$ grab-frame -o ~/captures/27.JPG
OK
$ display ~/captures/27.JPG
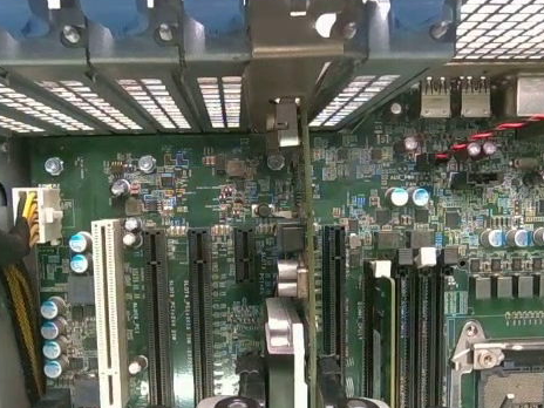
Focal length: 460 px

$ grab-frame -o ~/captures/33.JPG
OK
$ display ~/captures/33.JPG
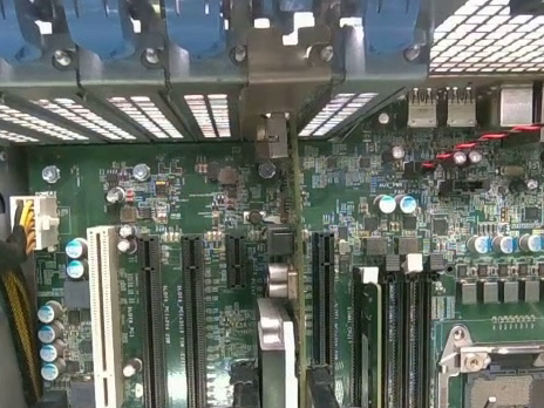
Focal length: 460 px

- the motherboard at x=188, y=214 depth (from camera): 21.6 centimeters
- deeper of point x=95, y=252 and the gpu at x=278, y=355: point x=95, y=252
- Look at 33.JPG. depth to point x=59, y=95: 11.6 centimeters
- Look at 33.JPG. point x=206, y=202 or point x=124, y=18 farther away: point x=206, y=202
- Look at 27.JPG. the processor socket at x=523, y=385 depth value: 22.1 centimeters
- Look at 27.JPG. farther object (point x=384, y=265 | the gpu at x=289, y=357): point x=384, y=265
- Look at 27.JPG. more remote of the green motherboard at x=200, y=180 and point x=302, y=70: the green motherboard at x=200, y=180
